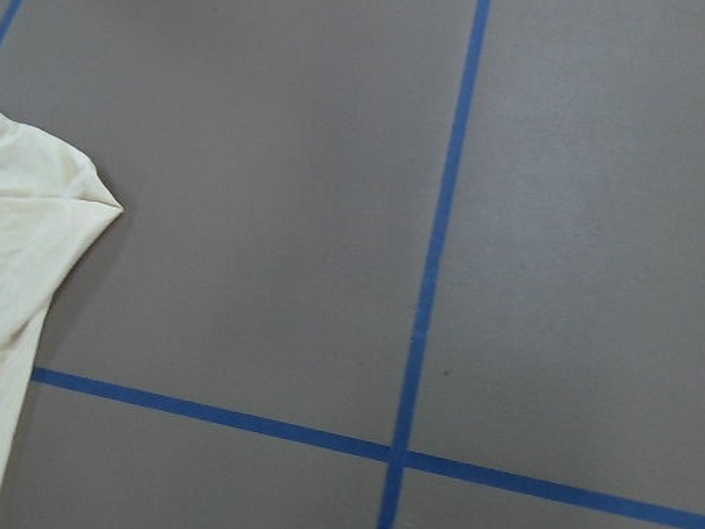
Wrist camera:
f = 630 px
Quick check: how far is point [100, 453] from point [240, 498]?
a. 0.036 meters b. 0.059 meters c. 0.021 meters d. 0.098 meters
=> d. 0.098 meters
From where this photo was taken, how far away is point [183, 284]?
a. 0.286 meters b. 0.121 meters c. 0.439 meters d. 0.186 meters
=> c. 0.439 meters
the depth at point [461, 47]?
a. 0.496 meters b. 0.302 meters c. 0.184 meters d. 0.814 meters
=> a. 0.496 meters
how much behind point [240, 498] is point [176, 261]
a. 0.063 meters b. 0.119 meters
=> a. 0.063 meters
How far away from the viewer does point [462, 378] sit?
a. 0.085 meters b. 0.401 meters c. 0.143 meters d. 0.239 meters
=> b. 0.401 meters
What's the distance from my viewpoint to point [45, 471]?
a. 0.192 meters b. 0.276 meters c. 0.571 meters d. 0.397 meters
=> d. 0.397 meters
Estimate the distance from the camera to point [100, 453].
a. 0.229 meters b. 0.399 meters
=> b. 0.399 meters
